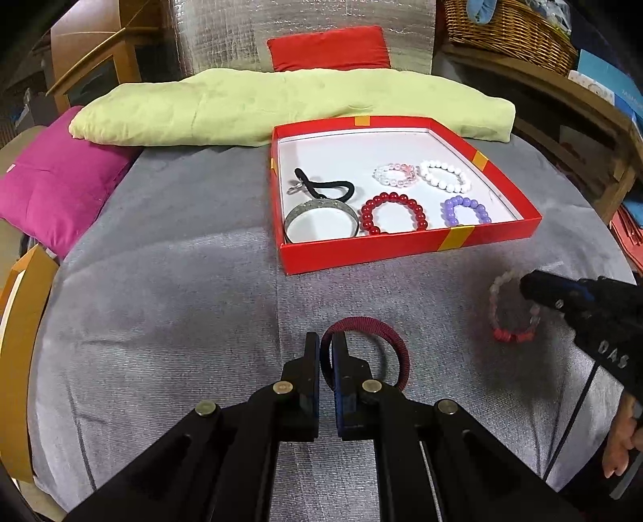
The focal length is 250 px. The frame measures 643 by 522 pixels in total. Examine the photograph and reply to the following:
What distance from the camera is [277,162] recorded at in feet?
0.938

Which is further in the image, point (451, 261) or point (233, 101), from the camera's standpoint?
point (233, 101)

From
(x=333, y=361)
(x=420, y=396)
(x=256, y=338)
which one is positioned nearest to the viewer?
(x=333, y=361)

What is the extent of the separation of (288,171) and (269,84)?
21.4 centimetres

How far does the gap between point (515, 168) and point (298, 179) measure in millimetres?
391

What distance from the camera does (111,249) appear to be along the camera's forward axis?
0.730ft

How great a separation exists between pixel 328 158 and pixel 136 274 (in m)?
0.261

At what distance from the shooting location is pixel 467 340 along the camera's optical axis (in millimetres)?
142

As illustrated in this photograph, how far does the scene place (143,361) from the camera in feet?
0.469

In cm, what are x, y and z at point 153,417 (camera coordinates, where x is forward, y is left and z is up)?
(11.9, 11.4, -9.7)

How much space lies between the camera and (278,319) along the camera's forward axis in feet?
0.538

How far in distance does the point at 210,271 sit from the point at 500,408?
9.56 inches

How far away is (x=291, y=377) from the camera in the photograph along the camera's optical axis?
8.9cm

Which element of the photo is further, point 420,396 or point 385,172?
point 385,172

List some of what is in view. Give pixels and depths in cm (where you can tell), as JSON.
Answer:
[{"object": "maroon bangle", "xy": [390, 337]}, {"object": "grey worktop", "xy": [160, 301], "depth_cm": 17.6}, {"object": "red tray", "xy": [402, 250], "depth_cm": 18.1}]

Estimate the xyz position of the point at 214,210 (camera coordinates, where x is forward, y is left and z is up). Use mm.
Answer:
(246, 117, 72)

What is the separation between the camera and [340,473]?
10.4 centimetres

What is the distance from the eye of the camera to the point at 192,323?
0.535 ft
